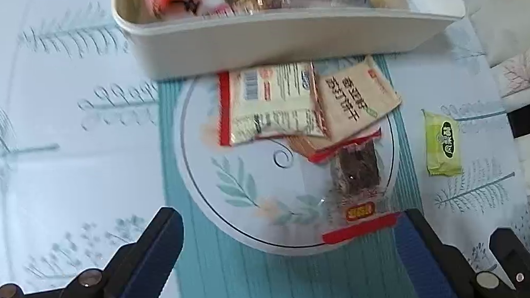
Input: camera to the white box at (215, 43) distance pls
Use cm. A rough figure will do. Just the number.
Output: 22
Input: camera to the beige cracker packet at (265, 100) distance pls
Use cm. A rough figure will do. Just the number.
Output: 25
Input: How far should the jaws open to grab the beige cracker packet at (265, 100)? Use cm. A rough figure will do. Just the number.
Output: 8
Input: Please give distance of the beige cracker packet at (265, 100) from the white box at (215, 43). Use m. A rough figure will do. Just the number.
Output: 0.06
